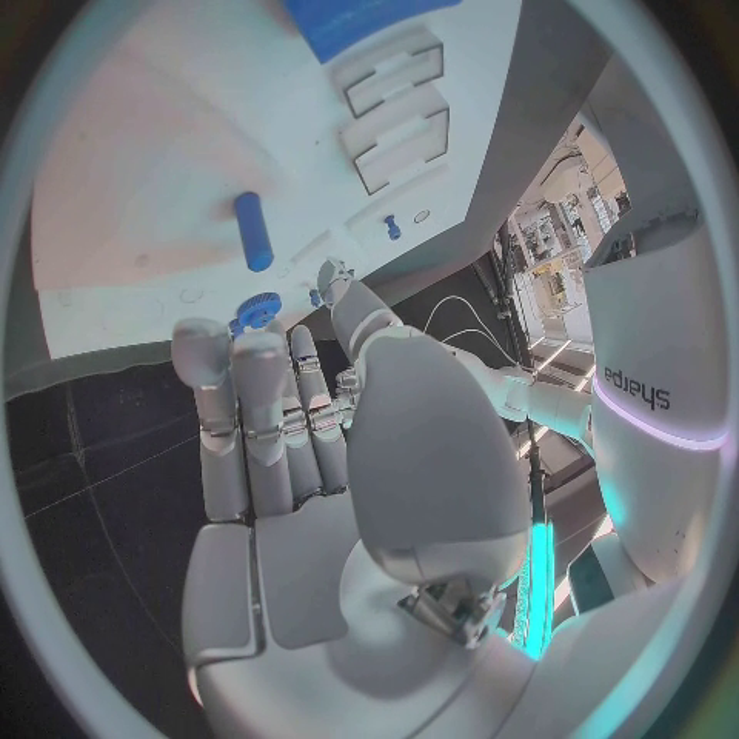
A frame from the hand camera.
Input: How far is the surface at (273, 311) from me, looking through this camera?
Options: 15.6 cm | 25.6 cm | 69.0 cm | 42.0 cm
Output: 25.6 cm
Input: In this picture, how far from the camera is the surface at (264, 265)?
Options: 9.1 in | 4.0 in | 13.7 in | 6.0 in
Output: 4.0 in
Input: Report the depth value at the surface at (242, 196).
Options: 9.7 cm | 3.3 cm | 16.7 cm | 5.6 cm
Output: 9.7 cm
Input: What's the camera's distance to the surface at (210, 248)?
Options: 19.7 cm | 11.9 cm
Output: 11.9 cm
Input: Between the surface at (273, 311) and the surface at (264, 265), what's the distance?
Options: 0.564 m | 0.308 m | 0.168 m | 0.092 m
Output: 0.168 m
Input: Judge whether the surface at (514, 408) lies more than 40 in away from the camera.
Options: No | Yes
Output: No
